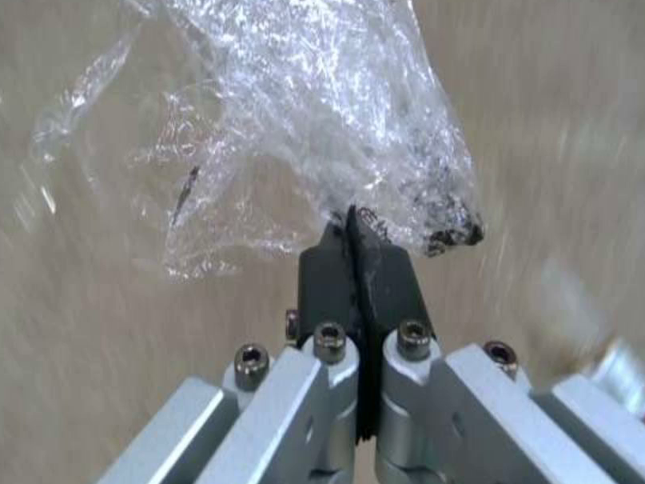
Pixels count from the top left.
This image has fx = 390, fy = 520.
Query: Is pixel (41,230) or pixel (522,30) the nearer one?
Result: pixel (41,230)
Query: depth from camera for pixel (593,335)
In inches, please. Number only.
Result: 16
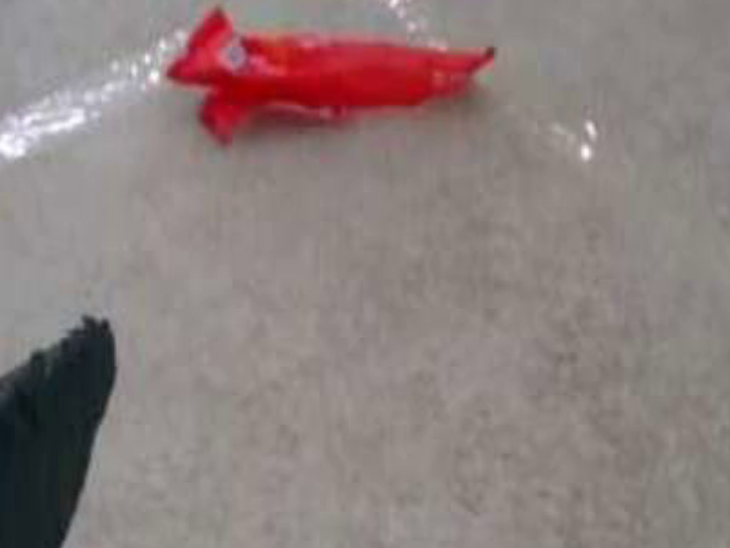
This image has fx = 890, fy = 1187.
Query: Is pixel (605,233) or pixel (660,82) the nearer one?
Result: pixel (605,233)
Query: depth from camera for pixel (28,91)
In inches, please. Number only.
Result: 25
